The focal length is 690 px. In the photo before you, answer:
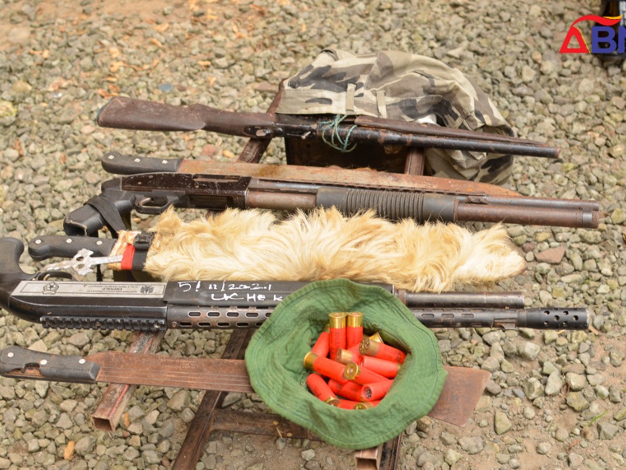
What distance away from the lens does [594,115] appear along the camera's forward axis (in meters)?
4.52

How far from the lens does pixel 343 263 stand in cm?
256

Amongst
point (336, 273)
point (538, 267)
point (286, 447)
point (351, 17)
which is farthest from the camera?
point (351, 17)

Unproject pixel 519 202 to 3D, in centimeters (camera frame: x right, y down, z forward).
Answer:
(87, -14, 289)

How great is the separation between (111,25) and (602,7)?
3.75 m

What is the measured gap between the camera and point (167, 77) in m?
5.01

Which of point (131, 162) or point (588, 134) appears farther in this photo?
point (588, 134)

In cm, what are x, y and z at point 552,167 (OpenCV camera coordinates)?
(147, -41, 423)

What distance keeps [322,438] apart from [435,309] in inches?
24.5

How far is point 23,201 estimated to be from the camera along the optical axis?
4.20m

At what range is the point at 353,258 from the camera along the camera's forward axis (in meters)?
2.58

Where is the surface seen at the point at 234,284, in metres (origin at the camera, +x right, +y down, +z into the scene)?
(-0.29, 0.18, 2.51)

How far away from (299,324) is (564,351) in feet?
5.04

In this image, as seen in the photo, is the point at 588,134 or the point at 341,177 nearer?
the point at 341,177

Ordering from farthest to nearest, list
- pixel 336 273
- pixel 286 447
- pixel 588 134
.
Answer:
pixel 588 134 > pixel 286 447 > pixel 336 273

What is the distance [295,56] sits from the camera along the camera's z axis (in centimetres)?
511

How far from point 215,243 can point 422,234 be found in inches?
32.4

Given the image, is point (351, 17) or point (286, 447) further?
point (351, 17)

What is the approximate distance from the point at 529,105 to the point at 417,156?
162cm

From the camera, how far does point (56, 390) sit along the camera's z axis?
3.29 m

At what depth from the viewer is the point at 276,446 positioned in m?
3.04

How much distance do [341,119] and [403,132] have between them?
316 millimetres

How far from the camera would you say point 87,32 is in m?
5.32
